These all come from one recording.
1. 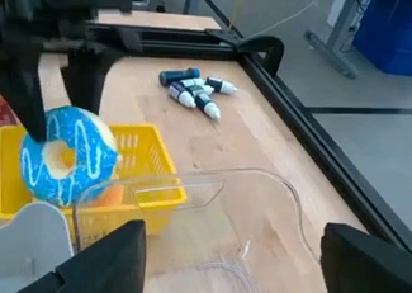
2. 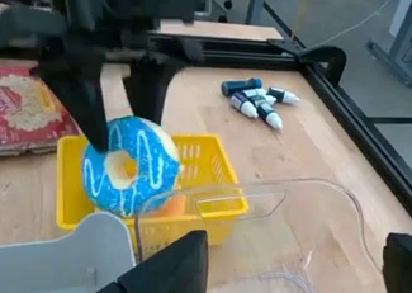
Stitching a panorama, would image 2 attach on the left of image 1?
Yes.
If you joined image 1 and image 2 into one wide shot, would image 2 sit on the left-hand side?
Yes.
